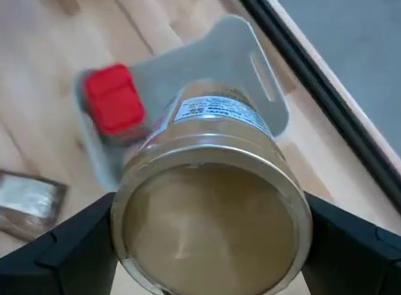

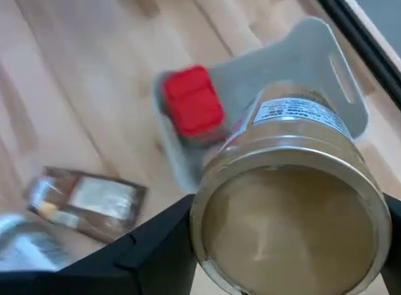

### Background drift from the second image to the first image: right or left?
left

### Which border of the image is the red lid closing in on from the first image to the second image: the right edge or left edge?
right edge

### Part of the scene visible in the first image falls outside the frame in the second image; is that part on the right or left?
right

